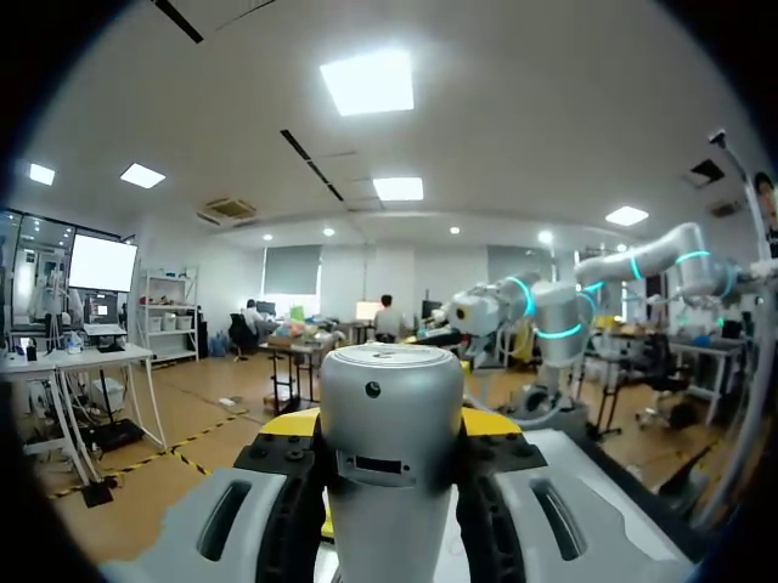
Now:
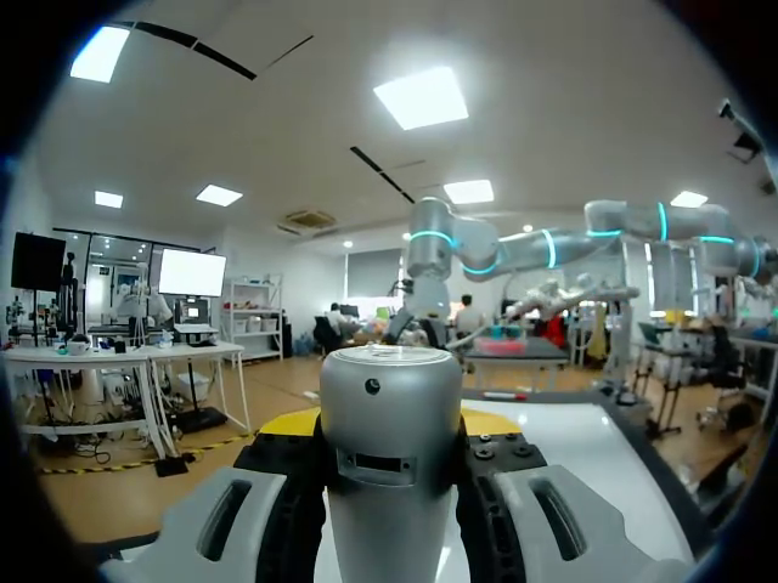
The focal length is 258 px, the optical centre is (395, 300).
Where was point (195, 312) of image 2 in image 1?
[104, 310]
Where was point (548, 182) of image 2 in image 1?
[484, 186]
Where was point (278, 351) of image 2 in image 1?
[194, 351]
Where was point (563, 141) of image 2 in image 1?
[508, 145]
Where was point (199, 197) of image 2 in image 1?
[123, 176]
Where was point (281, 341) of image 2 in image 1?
[197, 341]
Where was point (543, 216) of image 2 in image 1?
[469, 219]
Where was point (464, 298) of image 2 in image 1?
[384, 298]
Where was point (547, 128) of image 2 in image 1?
[495, 130]
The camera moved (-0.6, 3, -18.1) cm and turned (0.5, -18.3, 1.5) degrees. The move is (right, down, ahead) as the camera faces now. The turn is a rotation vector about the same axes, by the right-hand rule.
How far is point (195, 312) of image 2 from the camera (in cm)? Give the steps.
In image 1: (104, 310)
Lens distortion: too large to triangulate
Depth ≈ 168.2 cm
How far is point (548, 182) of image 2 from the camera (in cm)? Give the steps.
In image 1: (484, 186)
Lens distortion: too large to triangulate
Depth ≈ 261.2 cm
